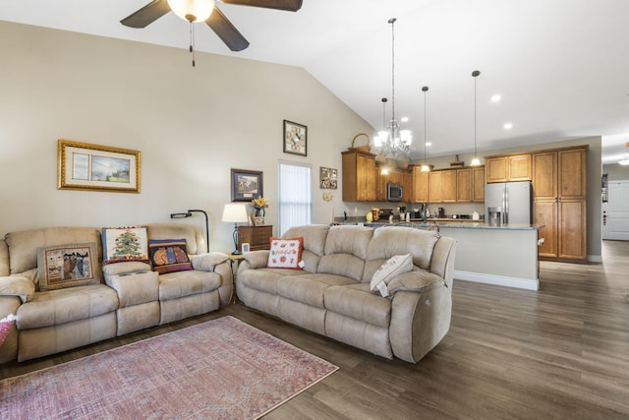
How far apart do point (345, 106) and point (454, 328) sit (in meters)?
5.41

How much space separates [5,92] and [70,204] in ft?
4.03

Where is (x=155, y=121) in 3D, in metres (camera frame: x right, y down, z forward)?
(-2.14, -1.19, 4.08)

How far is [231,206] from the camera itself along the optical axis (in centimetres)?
435

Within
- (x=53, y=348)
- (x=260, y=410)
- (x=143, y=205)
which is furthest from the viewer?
(x=143, y=205)

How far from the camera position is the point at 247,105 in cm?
513

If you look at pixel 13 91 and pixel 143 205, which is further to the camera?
pixel 143 205

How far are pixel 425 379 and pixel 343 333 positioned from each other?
2.35 feet

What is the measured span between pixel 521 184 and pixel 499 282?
9.95 ft

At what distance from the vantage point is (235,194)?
4.96 metres

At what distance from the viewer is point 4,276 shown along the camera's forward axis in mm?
2662

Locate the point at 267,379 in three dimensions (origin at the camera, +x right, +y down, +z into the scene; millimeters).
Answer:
(-331, 1200, 2146)

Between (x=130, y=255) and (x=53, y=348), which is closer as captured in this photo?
(x=53, y=348)

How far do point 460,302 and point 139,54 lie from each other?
5.23 meters

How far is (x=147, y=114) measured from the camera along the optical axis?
400 cm

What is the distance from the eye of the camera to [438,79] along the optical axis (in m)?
5.57

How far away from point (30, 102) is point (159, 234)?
1.88 meters

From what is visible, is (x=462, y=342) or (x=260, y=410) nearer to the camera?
(x=260, y=410)

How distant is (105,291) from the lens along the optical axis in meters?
2.80

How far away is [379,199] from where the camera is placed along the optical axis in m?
7.54

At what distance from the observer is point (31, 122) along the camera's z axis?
126 inches

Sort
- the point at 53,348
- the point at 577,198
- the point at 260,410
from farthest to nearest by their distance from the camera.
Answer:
the point at 577,198 > the point at 53,348 > the point at 260,410

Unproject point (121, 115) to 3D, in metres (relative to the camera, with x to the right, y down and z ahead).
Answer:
(-2.41, -1.18, 3.78)
